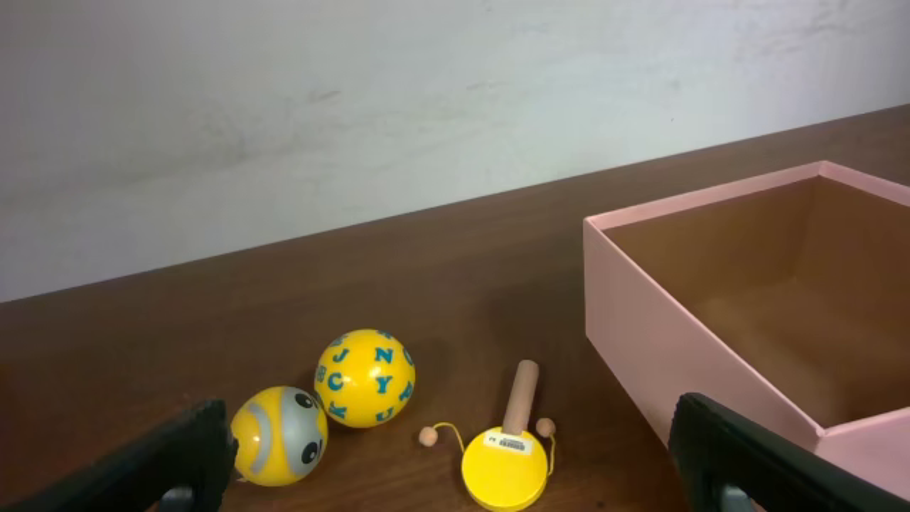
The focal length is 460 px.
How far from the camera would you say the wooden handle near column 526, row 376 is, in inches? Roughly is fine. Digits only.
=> 12
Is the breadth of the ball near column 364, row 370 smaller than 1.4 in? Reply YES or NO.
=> NO
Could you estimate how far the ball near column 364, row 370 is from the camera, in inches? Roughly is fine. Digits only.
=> 11
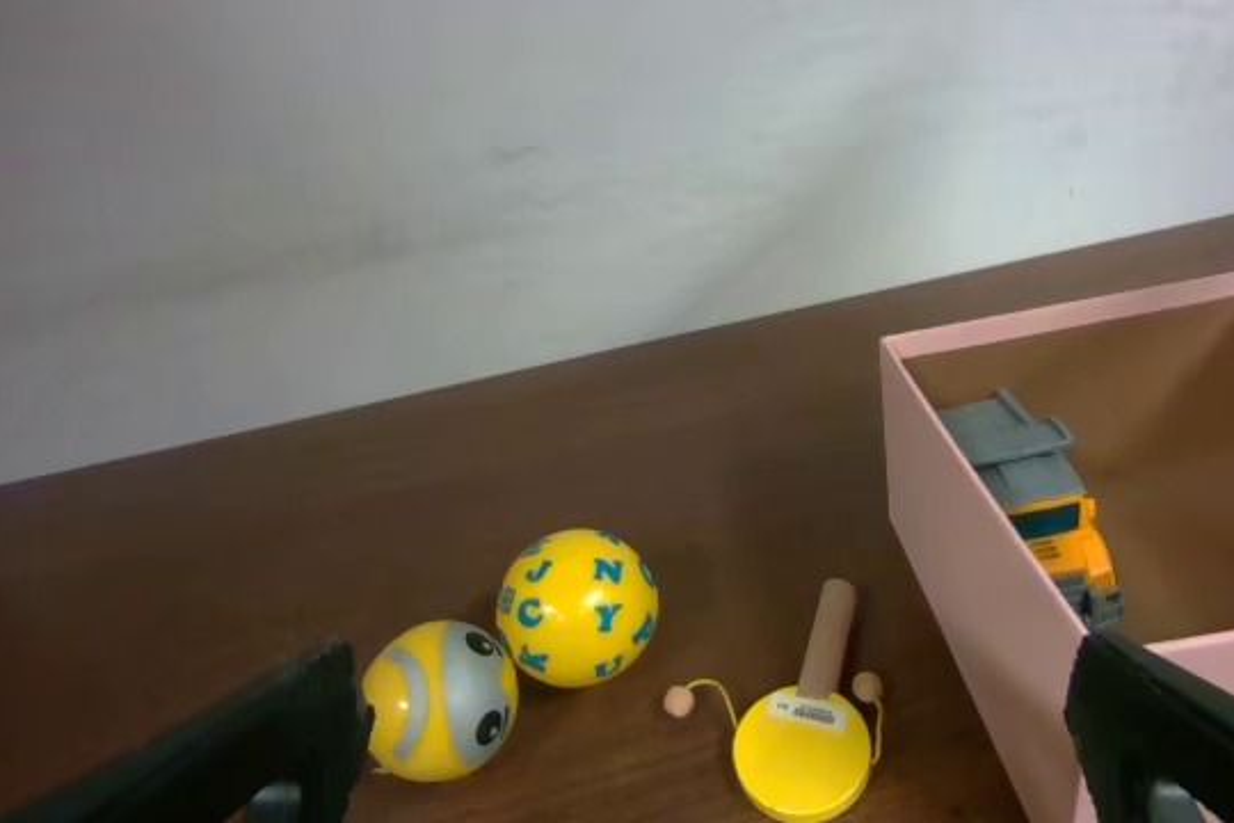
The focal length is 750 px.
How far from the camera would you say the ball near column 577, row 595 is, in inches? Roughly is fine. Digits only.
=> 11
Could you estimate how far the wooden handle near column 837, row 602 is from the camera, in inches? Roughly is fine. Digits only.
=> 12
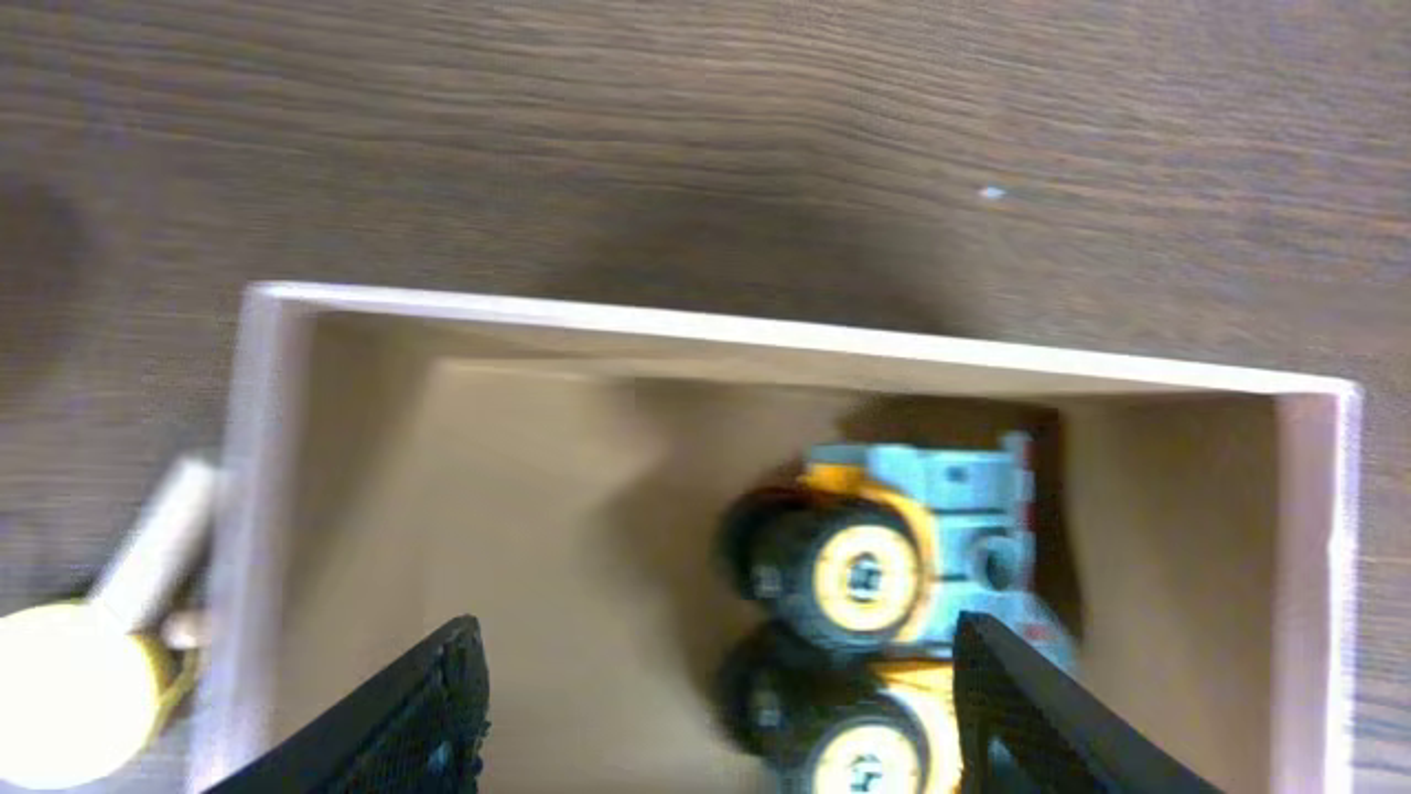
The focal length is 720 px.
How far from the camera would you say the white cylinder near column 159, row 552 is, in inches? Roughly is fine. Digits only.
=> 8
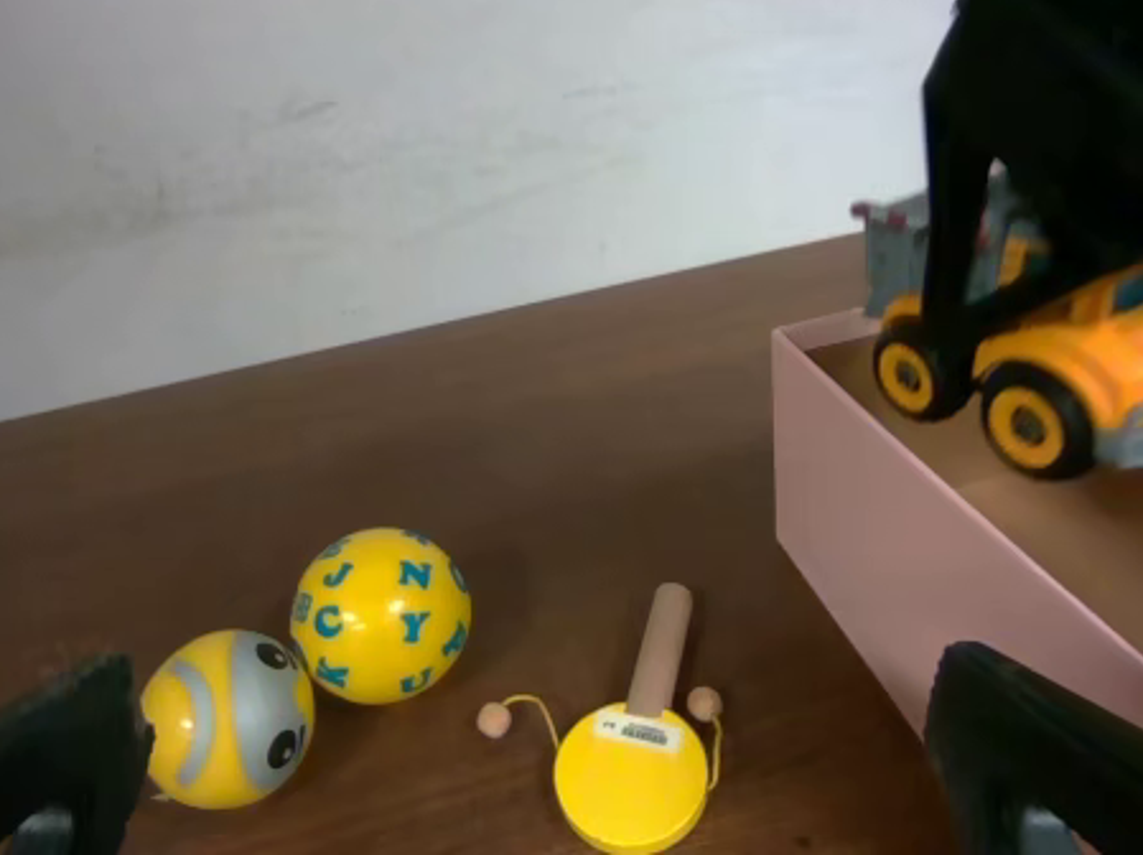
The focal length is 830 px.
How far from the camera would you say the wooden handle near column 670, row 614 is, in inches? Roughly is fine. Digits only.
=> 12
